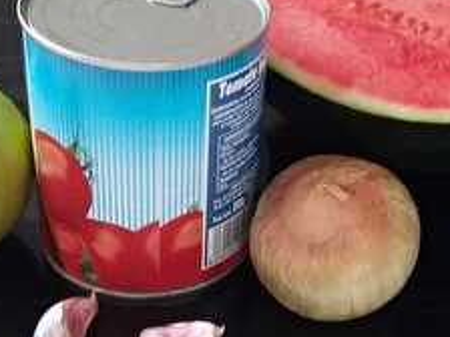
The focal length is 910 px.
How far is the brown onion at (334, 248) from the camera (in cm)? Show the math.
Edges: (248, 237), (420, 237)
Physical span ≈ 9.7 cm
Span in pixels = 420 - 248 = 172 px
Distance from the camera = focal length · physical span / span in pixels = 910 · 9.7 / 172 = 51.3 cm
